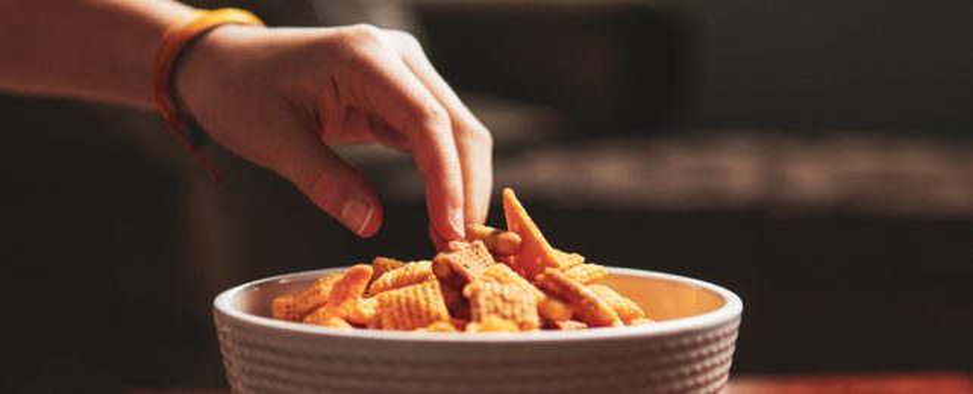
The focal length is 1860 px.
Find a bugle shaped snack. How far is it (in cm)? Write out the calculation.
Pixel: (529, 241)
Edge pixels: (506, 188), (541, 273)
Size in the image = √((541 − 506)² + (273 − 188)²) = 92 px
Physical size ≈ 2.8 cm
Distance = focal length × physical size ÷ size in the image = 1860 × 2.8 ÷ 92 = 56.6 cm
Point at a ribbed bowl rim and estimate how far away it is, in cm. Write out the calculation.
Pixel: (546, 335)
Edge pixels: (214, 308), (737, 317)
Size in the image = √((737 − 214)² + (317 − 308)²) = 523 px
Physical size ≈ 14.4 cm
Distance = focal length × physical size ÷ size in the image = 1860 × 14.4 ÷ 523 = 51.2 cm
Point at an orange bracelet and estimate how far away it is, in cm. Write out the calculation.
Pixel: (170, 65)
Edge pixels: (176, 140), (200, 11)
Size in the image = √((200 − 176)² + (140 − 11)²) = 131 px
Physical size ≈ 5.1 cm
Distance = focal length × physical size ÷ size in the image = 1860 × 5.1 ÷ 131 = 72.4 cm
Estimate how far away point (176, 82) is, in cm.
73.6
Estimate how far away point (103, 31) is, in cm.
76.0
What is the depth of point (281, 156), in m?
0.676
